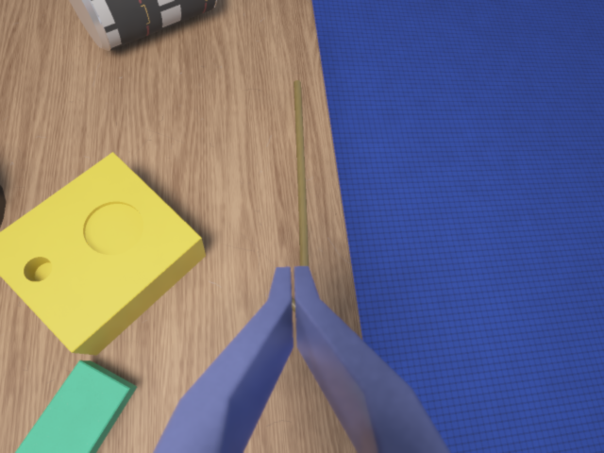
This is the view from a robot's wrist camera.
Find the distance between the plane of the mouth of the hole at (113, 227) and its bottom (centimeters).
0.4

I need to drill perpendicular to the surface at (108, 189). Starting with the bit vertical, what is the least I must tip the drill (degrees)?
0

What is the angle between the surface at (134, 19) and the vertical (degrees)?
7

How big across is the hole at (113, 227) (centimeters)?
3.6

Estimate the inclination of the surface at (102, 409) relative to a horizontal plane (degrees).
0

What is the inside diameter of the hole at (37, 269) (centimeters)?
1.6

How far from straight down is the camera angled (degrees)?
22

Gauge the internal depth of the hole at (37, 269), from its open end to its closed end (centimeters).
1.4

